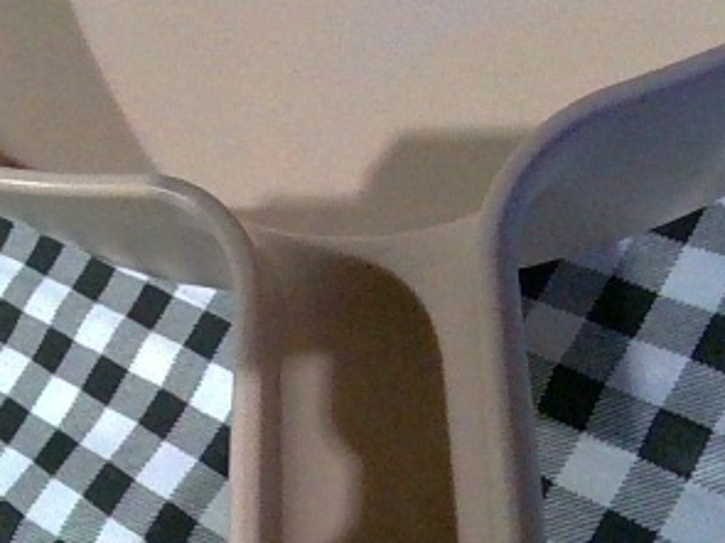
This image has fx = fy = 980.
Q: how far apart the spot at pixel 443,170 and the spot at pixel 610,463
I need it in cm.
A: roughly 6.0 cm
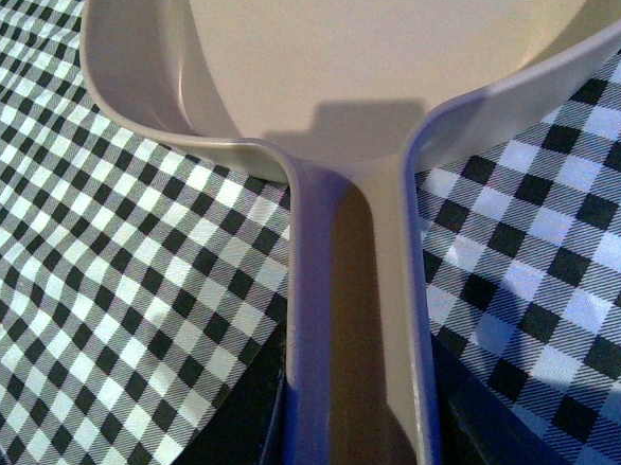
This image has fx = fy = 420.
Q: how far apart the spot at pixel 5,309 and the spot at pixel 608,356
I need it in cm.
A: roughly 26.9 cm
